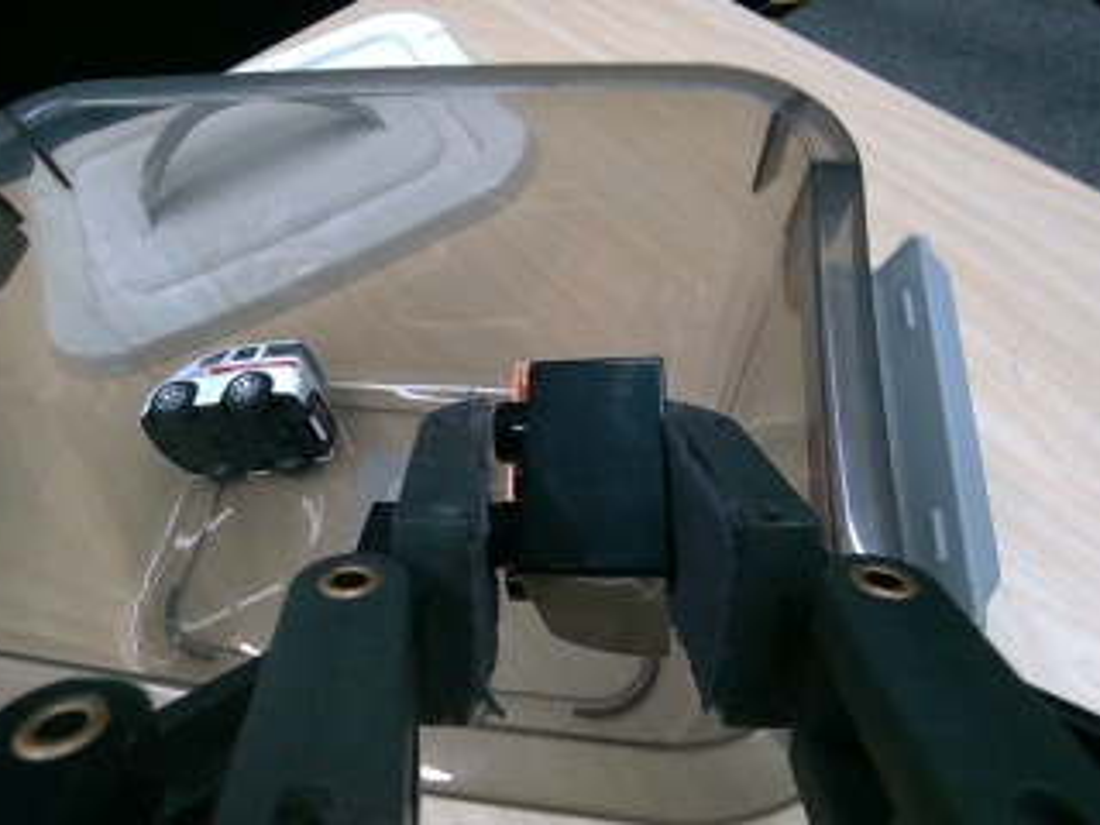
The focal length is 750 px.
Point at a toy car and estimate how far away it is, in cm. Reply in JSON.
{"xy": [238, 421], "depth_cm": 25.6}
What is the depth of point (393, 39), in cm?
41.9
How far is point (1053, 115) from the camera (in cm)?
117.8
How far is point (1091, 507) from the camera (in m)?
0.24
